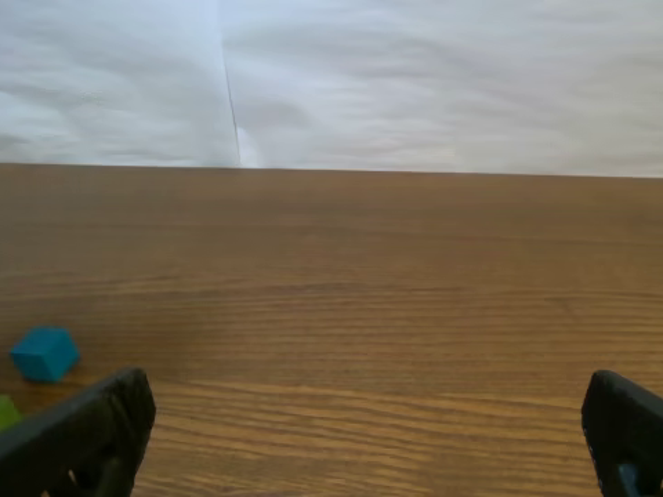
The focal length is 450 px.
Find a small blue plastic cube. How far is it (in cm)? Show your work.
Position in the image: (43, 352)
Edges: (27, 336), (64, 373)
Apparent size = √((64 − 27)² + (373 − 336)²) = 52 px
Real size ≈ 3.7 cm
Distance = focal length × real size ÷ apparent size = 450 × 3.7 ÷ 52 = 32.0 cm
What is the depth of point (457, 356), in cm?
34.2
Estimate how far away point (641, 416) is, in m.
0.08
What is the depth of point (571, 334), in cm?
36.2
